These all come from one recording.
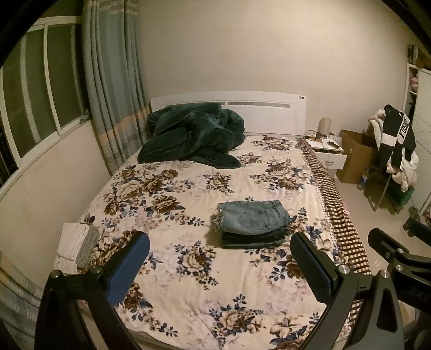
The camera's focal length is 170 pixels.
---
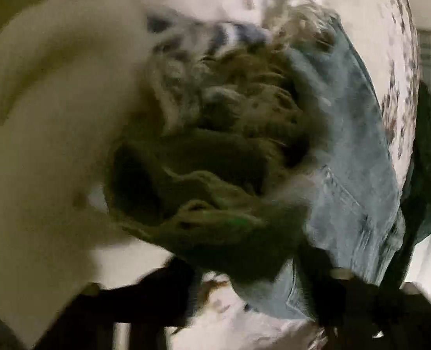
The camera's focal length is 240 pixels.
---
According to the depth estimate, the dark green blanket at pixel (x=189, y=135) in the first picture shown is 4.2 feet from the camera.
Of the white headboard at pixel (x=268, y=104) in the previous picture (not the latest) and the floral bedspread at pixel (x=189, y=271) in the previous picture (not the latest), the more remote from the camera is the white headboard.
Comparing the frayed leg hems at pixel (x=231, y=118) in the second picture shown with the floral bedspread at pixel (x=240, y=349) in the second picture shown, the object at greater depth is the floral bedspread.
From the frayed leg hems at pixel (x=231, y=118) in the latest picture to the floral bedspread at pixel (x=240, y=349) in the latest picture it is 0.7 feet.
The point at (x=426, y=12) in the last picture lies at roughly 2.3 feet from the camera.
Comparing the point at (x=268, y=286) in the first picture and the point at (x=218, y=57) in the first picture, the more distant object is the point at (x=218, y=57) in the first picture.
